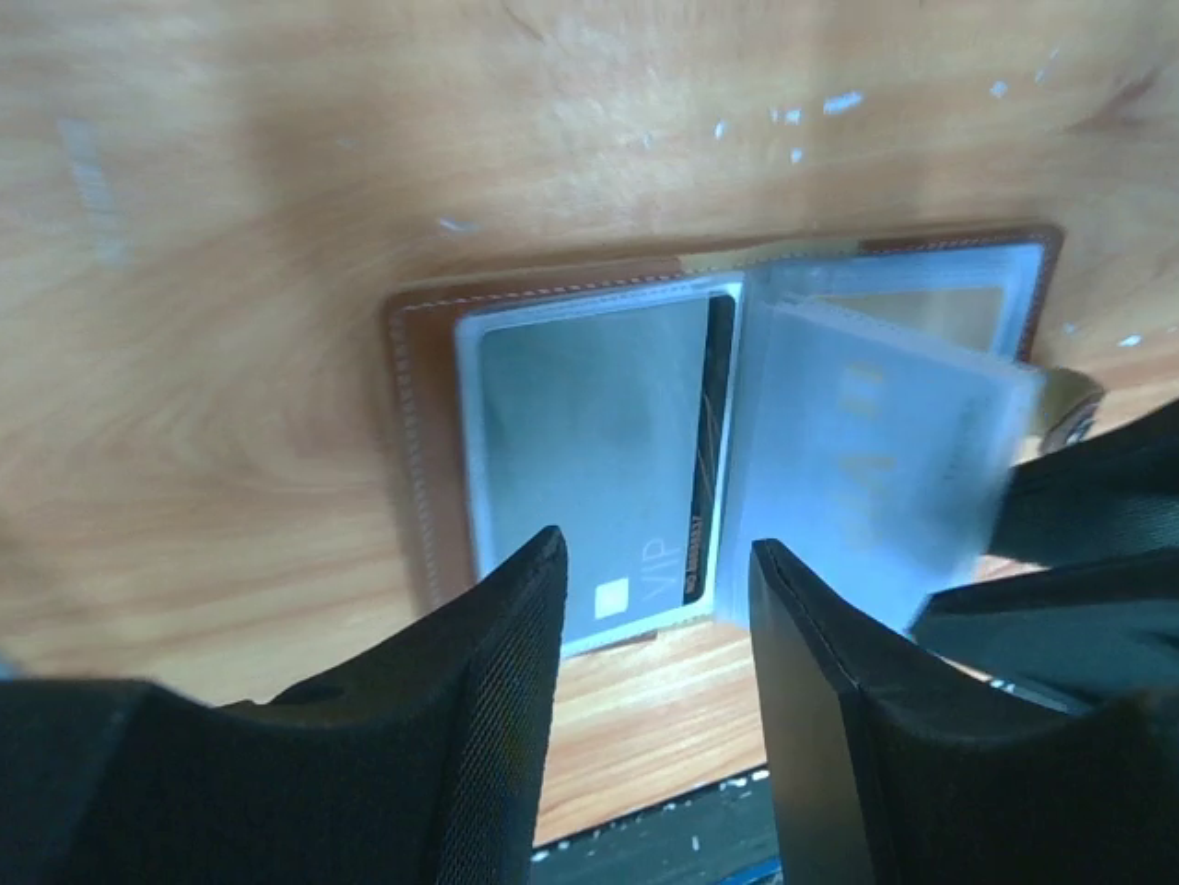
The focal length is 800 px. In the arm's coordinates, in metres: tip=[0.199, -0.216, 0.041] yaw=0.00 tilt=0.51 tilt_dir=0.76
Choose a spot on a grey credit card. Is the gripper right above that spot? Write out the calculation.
Grey credit card: pixel (595, 397)
Where the gripper would land: (607, 469)
Offset right in the picture ≈ -0.002 m
Offset up in the picture ≈ 0.017 m
Picture right, in the arm's axes = (cos(yaw), sin(yaw)) = (cos(0.00), sin(0.00)) = (1.000, 0.000)
Picture up, in the arm's axes = (-sin(yaw), cos(yaw)) = (0.000, 1.000)
Move = offset right × picture right + offset up × picture up = -0.002 × (1.000, 0.000) + 0.017 × (0.000, 1.000) = (-0.002, 0.017) m
Target = tip + move = (0.199, -0.216) + (-0.002, 0.017) = (0.197, -0.199) m
Length of the move = √((-0.002)² + 0.017²) = 0.017 m
Lined up (within 0.02 m)? 0.017 < 0.02, so yes
